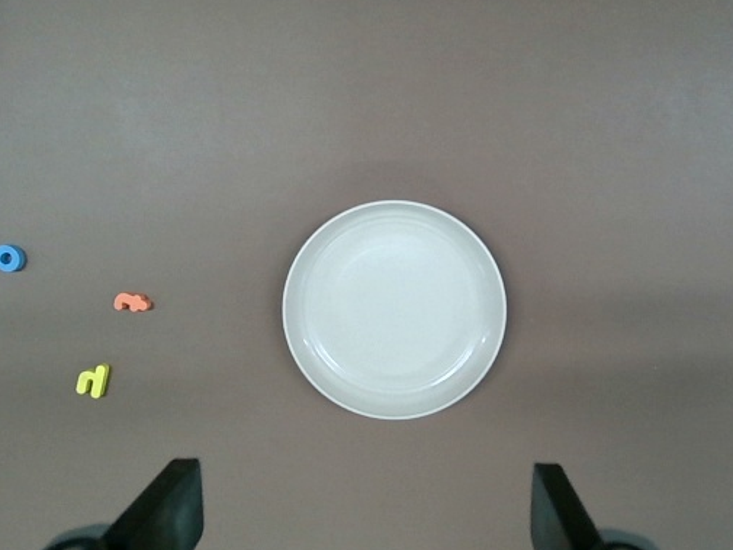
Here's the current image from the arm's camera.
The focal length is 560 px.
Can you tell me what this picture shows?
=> A pale round plate sits on a plain brownish-grey surface with three small colourful pieces to its left and two dark gripper fingers at the bottom edge.
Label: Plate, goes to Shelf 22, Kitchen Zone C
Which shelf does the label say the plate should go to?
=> Shelf 22
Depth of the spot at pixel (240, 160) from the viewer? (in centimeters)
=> About 51.6cm.
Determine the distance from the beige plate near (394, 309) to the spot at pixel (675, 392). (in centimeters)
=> About 27.7cm.
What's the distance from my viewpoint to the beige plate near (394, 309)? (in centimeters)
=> About 51.8cm.
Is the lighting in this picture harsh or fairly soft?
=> Fairly soft
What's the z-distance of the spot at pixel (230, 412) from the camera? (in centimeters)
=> About 55.3cm.
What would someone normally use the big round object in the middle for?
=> Serving or holding food
